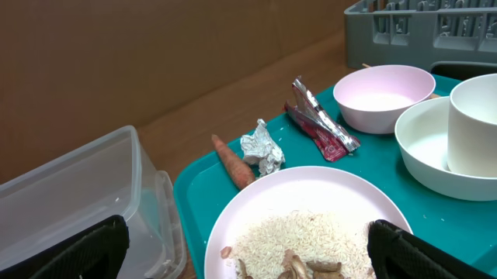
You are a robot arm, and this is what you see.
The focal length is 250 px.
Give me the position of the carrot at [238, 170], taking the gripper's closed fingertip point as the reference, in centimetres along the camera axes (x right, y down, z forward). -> -1.2, 0.5, 22.5
